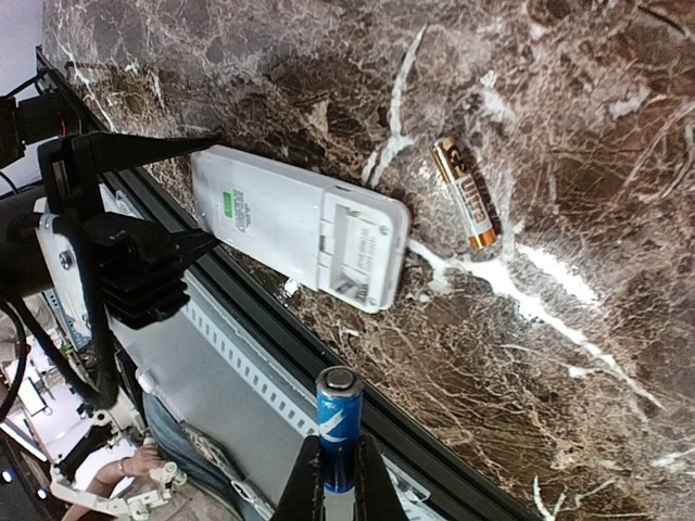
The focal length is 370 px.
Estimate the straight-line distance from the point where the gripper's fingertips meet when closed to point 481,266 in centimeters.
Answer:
9.2

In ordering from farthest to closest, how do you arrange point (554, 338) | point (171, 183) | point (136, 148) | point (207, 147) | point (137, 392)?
point (137, 392) → point (171, 183) → point (207, 147) → point (136, 148) → point (554, 338)

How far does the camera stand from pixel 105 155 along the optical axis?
153 mm

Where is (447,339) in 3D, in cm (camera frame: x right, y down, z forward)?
(5.3, 3.7, 16.9)

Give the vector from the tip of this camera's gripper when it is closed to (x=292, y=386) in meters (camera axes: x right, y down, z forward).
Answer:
(-0.034, 0.043, 0.176)

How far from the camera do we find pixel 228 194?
0.652 feet

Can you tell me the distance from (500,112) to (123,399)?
101.9 centimetres

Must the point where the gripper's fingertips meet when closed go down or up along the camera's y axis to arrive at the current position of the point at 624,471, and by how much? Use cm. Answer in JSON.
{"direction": "down", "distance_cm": 5.6}

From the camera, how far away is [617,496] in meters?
0.136

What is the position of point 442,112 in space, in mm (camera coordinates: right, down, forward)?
(39, -55, 127)

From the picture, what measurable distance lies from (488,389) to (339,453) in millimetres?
113

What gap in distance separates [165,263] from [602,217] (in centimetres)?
15.2

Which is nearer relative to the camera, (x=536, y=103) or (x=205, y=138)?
(x=536, y=103)

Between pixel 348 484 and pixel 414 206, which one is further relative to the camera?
pixel 414 206

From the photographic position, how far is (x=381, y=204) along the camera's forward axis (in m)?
0.154

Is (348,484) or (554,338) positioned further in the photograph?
(554,338)

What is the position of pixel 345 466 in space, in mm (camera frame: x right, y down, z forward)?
(2, 52, 85)

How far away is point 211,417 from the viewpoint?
46.1 centimetres

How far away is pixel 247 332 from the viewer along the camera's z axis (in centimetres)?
28.6

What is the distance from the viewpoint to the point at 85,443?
0.760 m

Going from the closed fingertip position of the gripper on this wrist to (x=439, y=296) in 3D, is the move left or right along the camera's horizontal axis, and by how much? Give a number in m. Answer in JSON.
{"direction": "right", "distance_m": 0.046}

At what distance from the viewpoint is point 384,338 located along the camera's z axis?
0.641 feet

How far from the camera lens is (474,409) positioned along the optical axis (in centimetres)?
17.7

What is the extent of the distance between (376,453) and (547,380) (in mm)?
106

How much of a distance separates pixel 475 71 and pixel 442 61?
0.013 meters

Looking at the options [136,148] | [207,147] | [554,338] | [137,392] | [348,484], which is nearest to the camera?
[348,484]

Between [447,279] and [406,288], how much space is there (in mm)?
23
